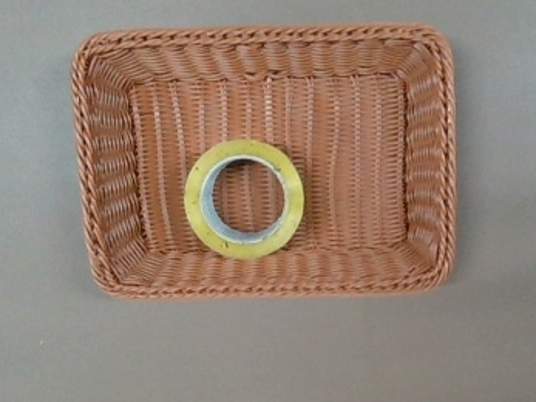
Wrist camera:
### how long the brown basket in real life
Approx. 345 mm.

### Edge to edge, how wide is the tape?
Approx. 111 mm.

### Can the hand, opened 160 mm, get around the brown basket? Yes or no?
No.

